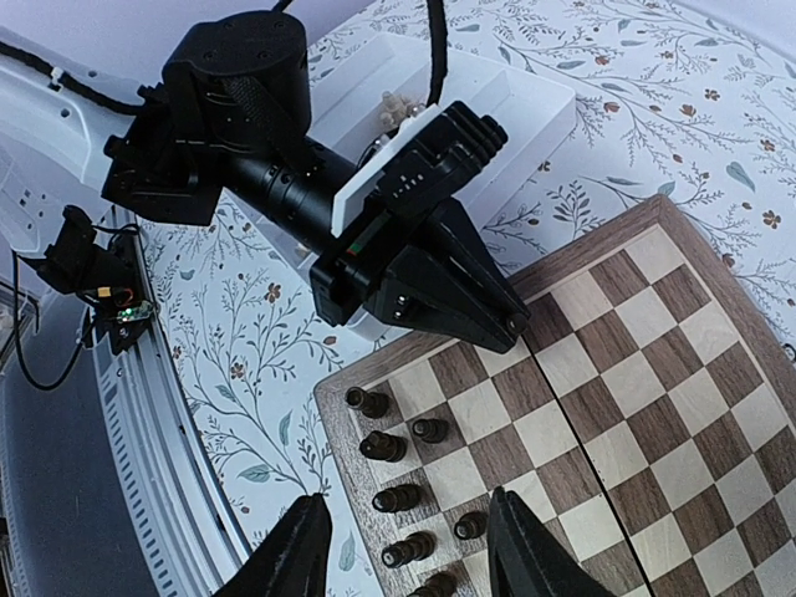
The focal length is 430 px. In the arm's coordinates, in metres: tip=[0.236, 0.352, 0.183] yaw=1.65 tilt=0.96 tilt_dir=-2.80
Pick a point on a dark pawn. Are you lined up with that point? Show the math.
Dark pawn: pixel (379, 447)
Spot straight below the gripper: (502, 497)
Error right in the picture ~ -0.057 m
Error up in the picture ~ 0.032 m
Picture right, in the arm's axes = (cos(yaw), sin(yaw)) = (cos(1.65), sin(1.65)) = (-0.079, 0.997)
Picture up, in the arm's axes = (-sin(yaw), cos(yaw)) = (-0.997, -0.079)
Move = error right * picture right + error up * picture up = -0.057 * (-0.079, 0.997) + 0.032 * (-0.997, -0.079) = (-0.027, -0.059) m
Target = tip + move = (0.236, 0.352) + (-0.027, -0.059) = (0.209, 0.293) m
Length of the move = sqrt((-0.027)**2 + (-0.059)**2) = 0.065 m
Lined up (within 0.02 m)? 0.065 >= 0.02, so no
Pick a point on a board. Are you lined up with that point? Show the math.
Board: pixel (637, 417)
Spot straight below the gripper: (502, 497)
Error right in the picture ~ 0.086 m
Error up in the picture ~ 0.034 m
Picture right, in the arm's axes = (cos(yaw), sin(yaw)) = (cos(1.65), sin(1.65)) = (-0.079, 0.997)
Picture up, in the arm's axes = (-sin(yaw), cos(yaw)) = (-0.997, -0.079)
Move = error right * picture right + error up * picture up = 0.086 * (-0.079, 0.997) + 0.034 * (-0.997, -0.079) = (-0.041, 0.083) m
Target = tip + move = (0.236, 0.352) + (-0.041, 0.083) = (0.195, 0.435) m
Length of the move = sqrt((-0.041)**2 + 0.083**2) = 0.093 m
Lined up (within 0.02 m)? 0.093 >= 0.02, so no
